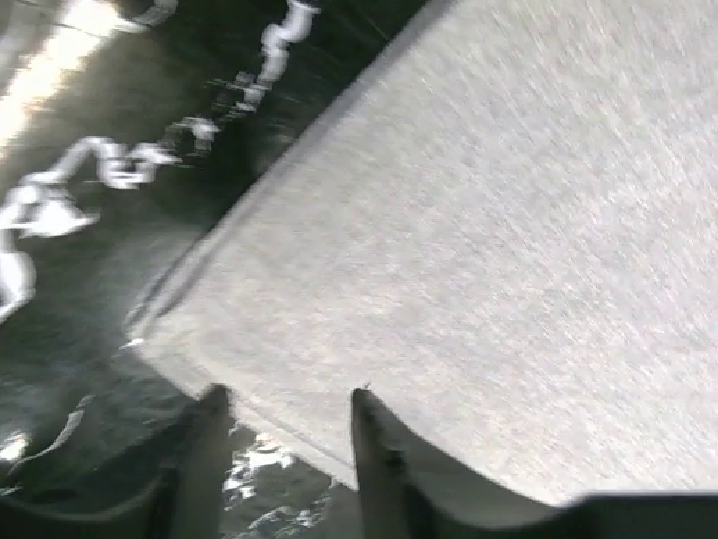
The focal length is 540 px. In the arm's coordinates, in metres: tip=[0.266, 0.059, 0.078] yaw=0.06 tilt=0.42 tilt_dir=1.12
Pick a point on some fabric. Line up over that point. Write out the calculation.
Fabric: at (500, 247)
Spot straight below the gripper: (254, 287)
Error right in the image ≈ 0.104 m
Error up in the image ≈ 0.011 m
Image right, in the arm's axes = (cos(yaw), sin(yaw)) = (cos(0.06), sin(0.06)) = (0.998, 0.060)
Image up, in the arm's axes = (-sin(yaw), cos(yaw)) = (-0.060, 0.998)
Move = error right × image right + error up × image up = 0.104 × (0.998, 0.060) + 0.011 × (-0.060, 0.998) = (0.103, 0.017) m
Goal = tip + move = (0.266, 0.059) + (0.103, 0.017) = (0.369, 0.076) m
Distance to move = √(0.103² + 0.017²) = 0.104 m
Lined up to begin with (within 0.02 m)? 0.104 ≥ 0.02, so no
